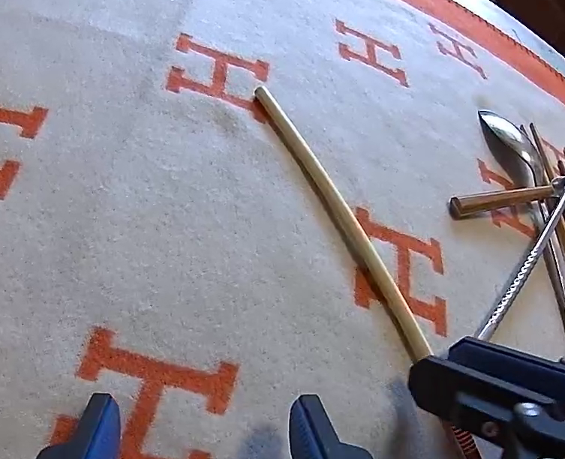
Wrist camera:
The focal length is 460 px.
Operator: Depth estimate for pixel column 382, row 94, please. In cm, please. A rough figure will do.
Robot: 24 cm
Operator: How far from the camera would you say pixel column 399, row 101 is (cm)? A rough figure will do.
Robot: 25 cm
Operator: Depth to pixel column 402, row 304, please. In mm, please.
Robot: 168 mm
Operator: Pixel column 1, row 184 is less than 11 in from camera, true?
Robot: yes
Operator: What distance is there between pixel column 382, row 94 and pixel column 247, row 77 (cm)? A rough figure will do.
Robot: 8 cm
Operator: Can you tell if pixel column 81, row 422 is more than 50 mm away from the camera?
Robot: yes
